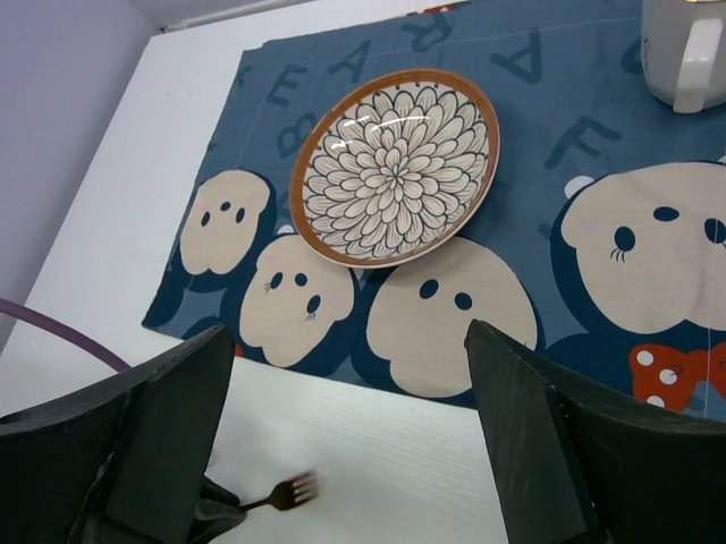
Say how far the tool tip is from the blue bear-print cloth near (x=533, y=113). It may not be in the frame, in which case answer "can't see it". 328 mm.
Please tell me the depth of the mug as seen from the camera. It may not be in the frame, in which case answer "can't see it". 276 mm.
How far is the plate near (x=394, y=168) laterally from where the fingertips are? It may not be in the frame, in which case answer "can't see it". Right: 34 mm.
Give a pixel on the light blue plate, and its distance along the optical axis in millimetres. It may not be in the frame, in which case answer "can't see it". can't see it
